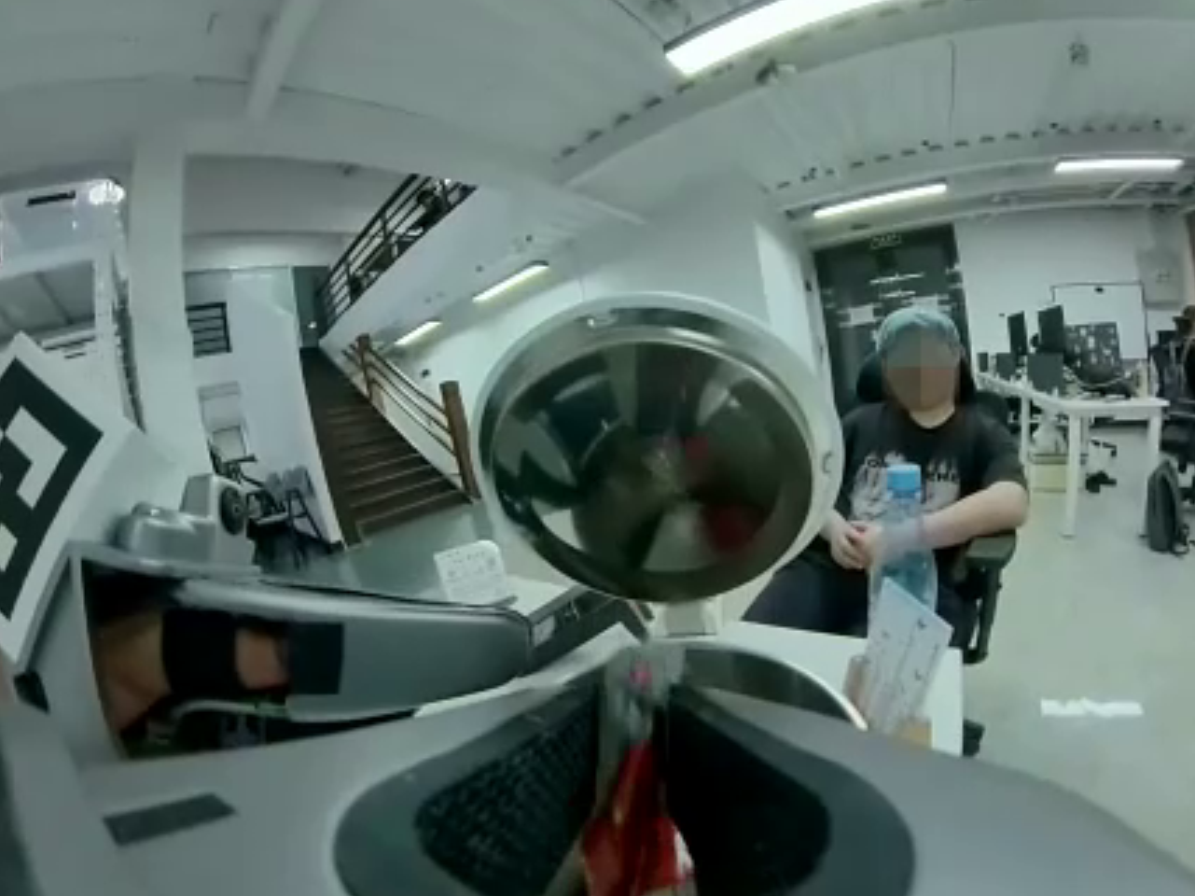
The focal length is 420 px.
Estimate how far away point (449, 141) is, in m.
1.940
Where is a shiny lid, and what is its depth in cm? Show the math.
Position in the image: (656, 449)
Opposite edges: (477, 449), (812, 449)
Apparent size = 812 - 477 = 335 px
True size ≈ 11.1 cm
Distance from the camera = focal length · true size / apparent size = 420 · 11.1 / 335 = 13.9 cm
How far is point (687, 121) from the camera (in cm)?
206.4
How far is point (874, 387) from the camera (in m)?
1.153
